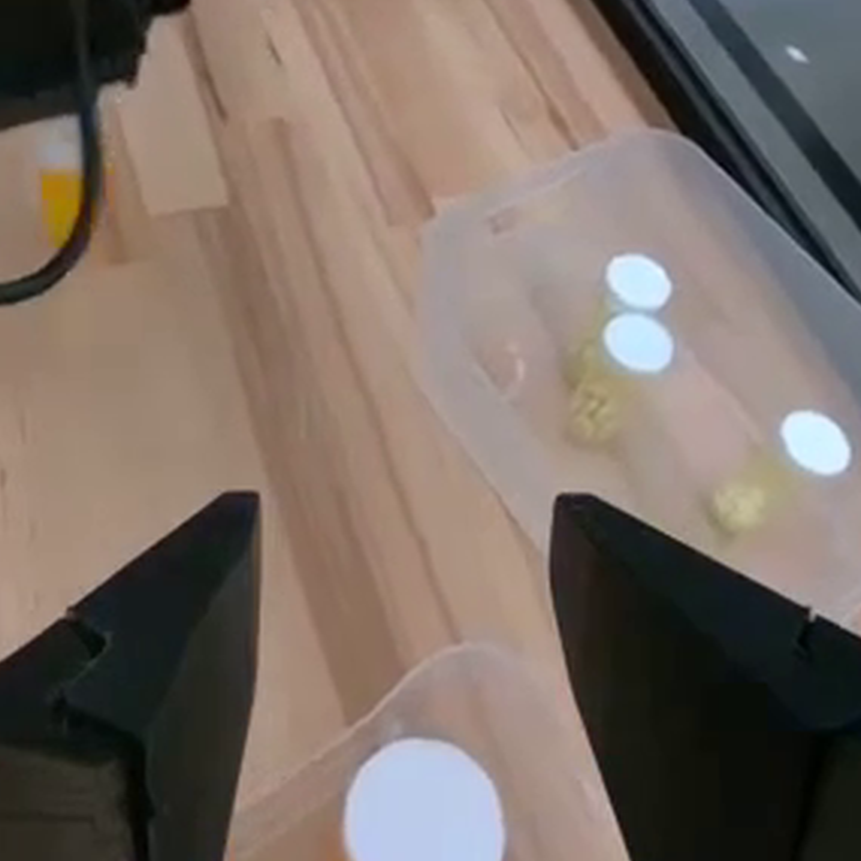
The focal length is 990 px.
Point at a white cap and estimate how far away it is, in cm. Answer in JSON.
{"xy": [424, 799], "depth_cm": 27.0}
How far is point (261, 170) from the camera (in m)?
0.49
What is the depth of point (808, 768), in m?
0.06
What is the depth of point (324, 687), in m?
0.35
